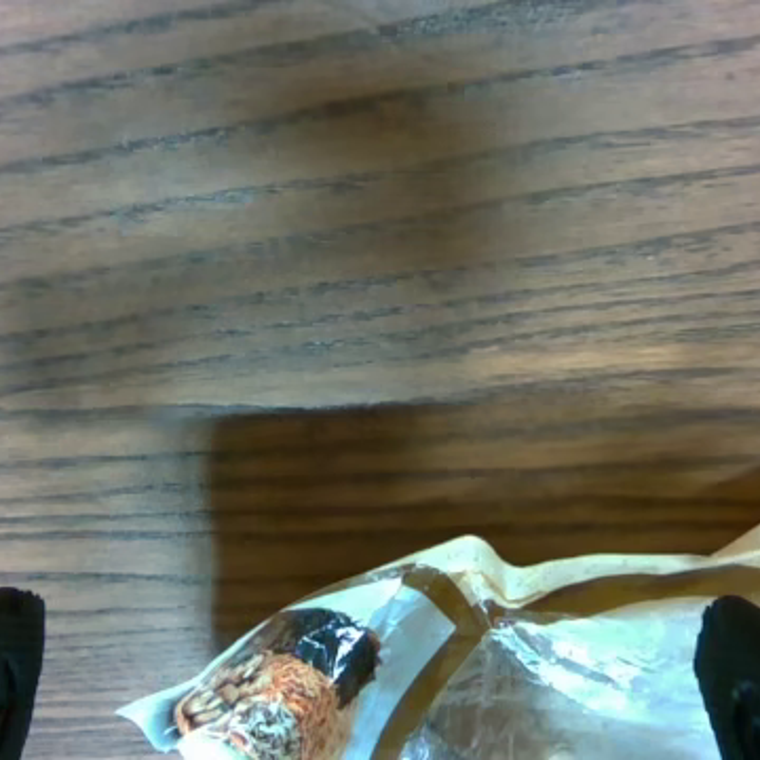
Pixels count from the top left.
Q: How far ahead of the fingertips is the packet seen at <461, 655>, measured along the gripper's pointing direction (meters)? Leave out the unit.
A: 0.013
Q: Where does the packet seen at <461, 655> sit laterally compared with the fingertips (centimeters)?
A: right by 1.5
